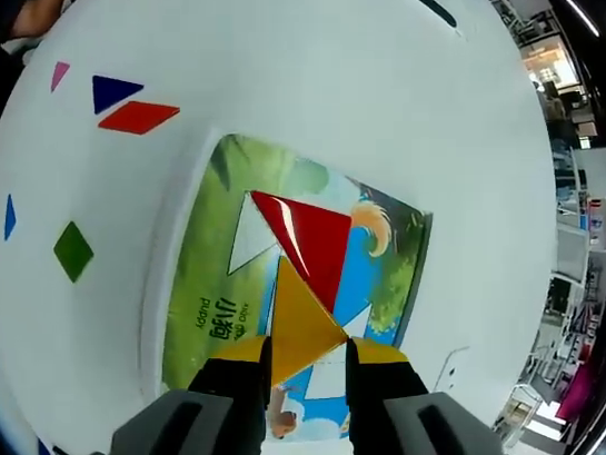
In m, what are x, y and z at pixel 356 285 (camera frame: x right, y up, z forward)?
(0.033, -0.036, 0.140)

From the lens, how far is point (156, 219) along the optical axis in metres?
0.124

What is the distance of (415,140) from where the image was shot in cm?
18.3

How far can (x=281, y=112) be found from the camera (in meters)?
0.146

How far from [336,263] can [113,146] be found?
16.5cm

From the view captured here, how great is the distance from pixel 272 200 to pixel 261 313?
6.2 cm

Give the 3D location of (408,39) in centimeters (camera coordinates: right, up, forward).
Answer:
(12.2, 22.1, 18.7)

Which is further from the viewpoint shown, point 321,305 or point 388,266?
point 388,266

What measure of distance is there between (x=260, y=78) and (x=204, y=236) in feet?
0.379

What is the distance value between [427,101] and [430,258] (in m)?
0.158

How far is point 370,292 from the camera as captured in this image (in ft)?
0.471

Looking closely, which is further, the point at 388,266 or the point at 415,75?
the point at 415,75

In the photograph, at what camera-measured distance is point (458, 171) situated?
8.03 inches

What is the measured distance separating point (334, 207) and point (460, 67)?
315 millimetres

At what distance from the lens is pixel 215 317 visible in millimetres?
114

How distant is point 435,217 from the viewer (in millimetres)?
191

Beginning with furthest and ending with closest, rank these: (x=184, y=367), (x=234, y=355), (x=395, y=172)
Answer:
(x=395, y=172), (x=184, y=367), (x=234, y=355)

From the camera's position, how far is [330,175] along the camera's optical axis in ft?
0.449

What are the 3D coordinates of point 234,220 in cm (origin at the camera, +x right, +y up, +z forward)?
(-3.6, 0.3, 11.8)

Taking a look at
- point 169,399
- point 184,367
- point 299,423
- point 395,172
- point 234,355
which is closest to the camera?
point 169,399

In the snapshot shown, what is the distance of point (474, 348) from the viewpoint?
0.763ft

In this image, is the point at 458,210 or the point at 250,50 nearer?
the point at 250,50

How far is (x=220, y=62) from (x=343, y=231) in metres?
0.147
